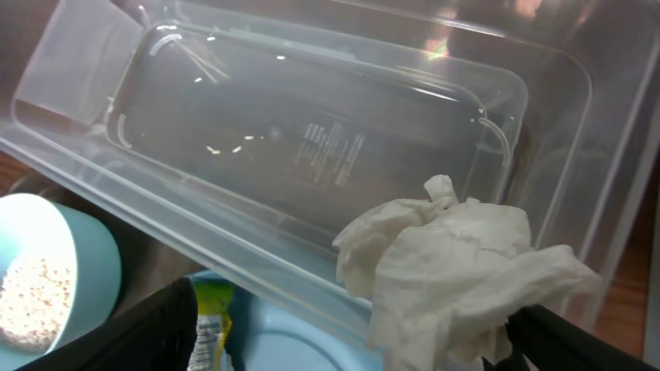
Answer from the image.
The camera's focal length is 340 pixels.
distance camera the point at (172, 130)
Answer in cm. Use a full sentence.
The camera is separated from the point at (172, 130) by 26.2 centimetres.
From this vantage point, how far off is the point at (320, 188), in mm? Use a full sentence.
Measured from the camera, the point at (320, 188) is 221 millimetres away.
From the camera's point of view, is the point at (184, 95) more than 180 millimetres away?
yes
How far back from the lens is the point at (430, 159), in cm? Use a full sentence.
From the lens, the point at (430, 159) is about 20.6 centimetres away.
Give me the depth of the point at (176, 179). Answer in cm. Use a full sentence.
The point at (176, 179) has a depth from the camera of 25.2 centimetres.
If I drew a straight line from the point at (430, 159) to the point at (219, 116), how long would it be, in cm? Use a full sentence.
A straight line from the point at (430, 159) to the point at (219, 116) would be 15.7 centimetres long.
